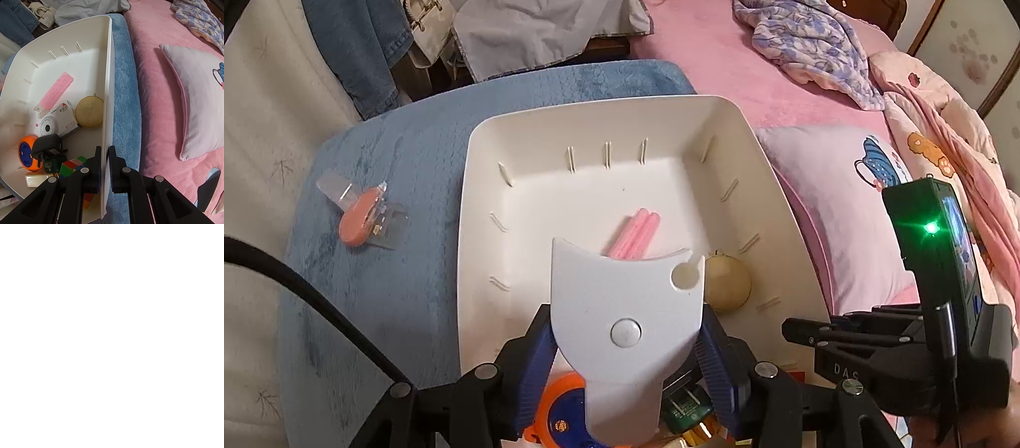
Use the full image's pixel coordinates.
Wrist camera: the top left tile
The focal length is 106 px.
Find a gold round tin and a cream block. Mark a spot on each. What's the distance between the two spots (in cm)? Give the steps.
Gold round tin: pixel (89, 112), depth ≈ 16.5 cm
Cream block: pixel (36, 180), depth ≈ 14.2 cm
Difference in the image plane ≈ 15.9 cm
Depth difference = 16.5 - 14.2 = 2.3 cm
Straight-line distance = √(difference in the image plane² + depth difference²) = √(15.9² + 2.3²) = 16.1 cm
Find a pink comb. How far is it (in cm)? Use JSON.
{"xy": [57, 89], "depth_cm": 18.4}
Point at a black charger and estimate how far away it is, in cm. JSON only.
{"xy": [47, 146], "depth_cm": 14.3}
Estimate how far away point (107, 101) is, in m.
0.10
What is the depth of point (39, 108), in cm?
19.2
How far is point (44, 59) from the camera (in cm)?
21.5
